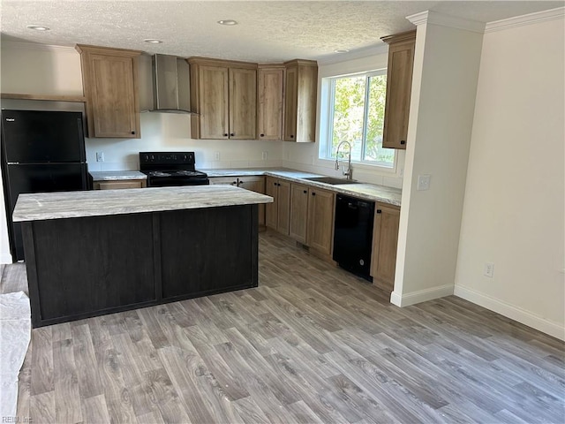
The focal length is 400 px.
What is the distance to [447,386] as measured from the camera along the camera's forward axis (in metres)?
2.39

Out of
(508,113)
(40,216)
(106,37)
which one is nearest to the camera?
(40,216)

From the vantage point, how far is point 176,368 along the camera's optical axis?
8.19 ft

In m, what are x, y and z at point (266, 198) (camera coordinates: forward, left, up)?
(3.56, 0.14, 0.12)

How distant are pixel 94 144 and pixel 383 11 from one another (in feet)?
12.3

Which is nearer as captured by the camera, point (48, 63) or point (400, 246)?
point (400, 246)

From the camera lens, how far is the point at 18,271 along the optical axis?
13.4ft

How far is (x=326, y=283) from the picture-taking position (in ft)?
13.1

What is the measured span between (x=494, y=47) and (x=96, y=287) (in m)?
3.68

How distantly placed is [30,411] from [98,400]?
319 millimetres

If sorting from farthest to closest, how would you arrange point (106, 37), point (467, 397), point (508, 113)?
1. point (106, 37)
2. point (508, 113)
3. point (467, 397)

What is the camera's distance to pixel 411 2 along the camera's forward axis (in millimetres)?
2748

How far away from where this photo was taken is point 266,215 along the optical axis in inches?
225

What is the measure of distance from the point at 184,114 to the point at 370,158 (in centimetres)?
256

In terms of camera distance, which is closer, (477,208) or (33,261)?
(33,261)

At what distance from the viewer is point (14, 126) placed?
4.00 metres

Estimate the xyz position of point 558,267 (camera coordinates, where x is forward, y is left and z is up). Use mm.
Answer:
(2975, -2030, -406)

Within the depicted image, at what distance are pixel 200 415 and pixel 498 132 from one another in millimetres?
3011

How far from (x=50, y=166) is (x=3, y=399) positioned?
2668 millimetres

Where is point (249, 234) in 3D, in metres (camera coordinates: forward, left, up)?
(3.66, 0.30, -0.20)

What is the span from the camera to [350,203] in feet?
13.3

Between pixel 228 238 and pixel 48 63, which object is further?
pixel 48 63

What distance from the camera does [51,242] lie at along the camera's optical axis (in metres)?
2.90
